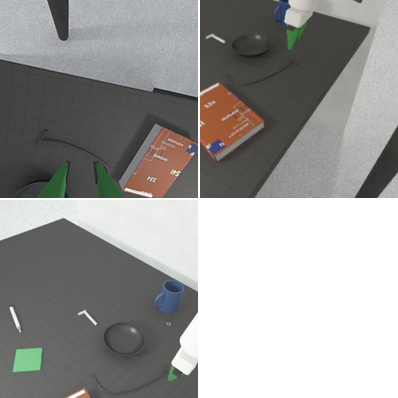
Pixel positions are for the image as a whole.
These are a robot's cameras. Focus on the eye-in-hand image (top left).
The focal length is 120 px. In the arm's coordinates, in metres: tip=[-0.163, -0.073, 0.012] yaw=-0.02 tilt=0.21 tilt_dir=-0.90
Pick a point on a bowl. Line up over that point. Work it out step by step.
Bowl: at (34, 189)
Going straight down, the gripper lands at: (76, 126)
Offset right in the image: about -0.102 m
Offset up in the image: about -0.162 m
Image right, in the arm's axes = (cos(yaw), sin(yaw)) = (cos(-0.02), sin(-0.02)) = (1.000, -0.020)
Image up, in the arm's axes = (-sin(yaw), cos(yaw)) = (0.020, 1.000)
Move = offset right * image right + offset up * image up = -0.102 * (1.000, -0.020) + (-0.162) * (0.020, 1.000) = (-0.105, -0.160) m
Target = tip + move = (-0.163, -0.073) + (-0.105, -0.160) = (-0.268, -0.233) m
Distance to move = sqrt((-0.105)^2 + (-0.160)^2) = 0.191 m
Lined up before the move (within 0.02 m)? 0.191 >= 0.02, so no
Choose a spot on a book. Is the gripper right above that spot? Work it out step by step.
Book: at (157, 163)
Going straight down, the gripper lands at: (76, 126)
Offset right in the image: about 0.201 m
Offset up in the image: about -0.097 m
Image right, in the arm's axes = (cos(yaw), sin(yaw)) = (cos(-0.02), sin(-0.02)) = (1.000, -0.020)
Image up, in the arm's axes = (-sin(yaw), cos(yaw)) = (0.020, 1.000)
Move = offset right * image right + offset up * image up = 0.201 * (1.000, -0.020) + (-0.097) * (0.020, 1.000) = (0.199, -0.101) m
Target = tip + move = (-0.163, -0.073) + (0.199, -0.101) = (0.036, -0.174) m
Distance to move = sqrt(0.199^2 + (-0.101)^2) = 0.223 m
Lined up (within 0.02 m)? 0.223 >= 0.02, so no
